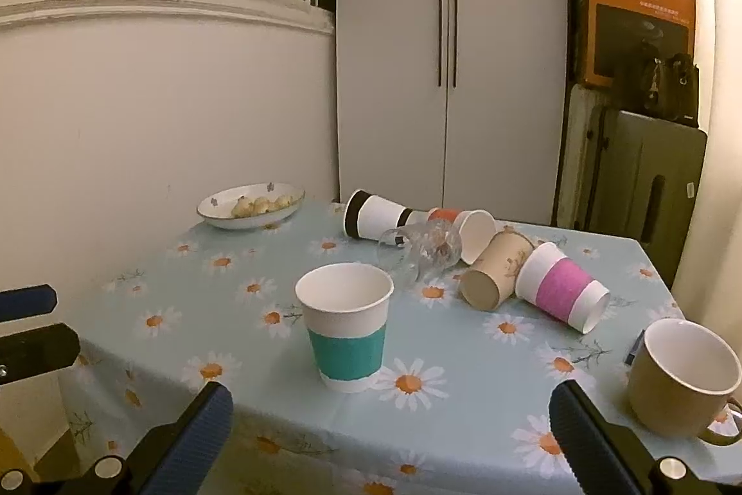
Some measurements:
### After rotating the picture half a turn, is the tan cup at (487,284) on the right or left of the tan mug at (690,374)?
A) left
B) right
B)

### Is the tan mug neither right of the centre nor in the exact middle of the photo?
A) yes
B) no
B)

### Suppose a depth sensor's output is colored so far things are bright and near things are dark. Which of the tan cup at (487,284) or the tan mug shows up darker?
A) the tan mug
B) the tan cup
A)

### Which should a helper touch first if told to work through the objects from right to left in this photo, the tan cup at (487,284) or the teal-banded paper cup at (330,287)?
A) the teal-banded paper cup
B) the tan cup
B)

